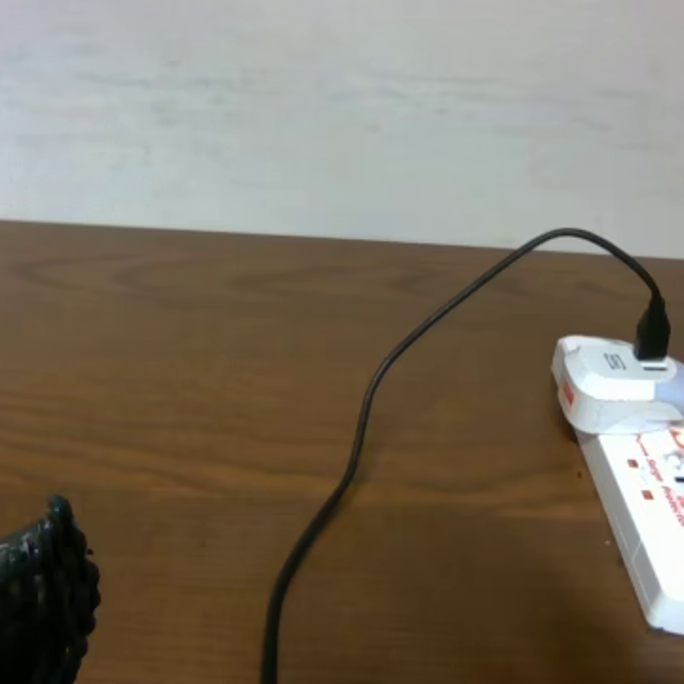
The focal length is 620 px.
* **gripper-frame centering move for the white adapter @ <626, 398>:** right by 13.0 centimetres, down by 9.5 centimetres
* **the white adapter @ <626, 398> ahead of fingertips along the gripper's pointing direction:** 21.8 centimetres
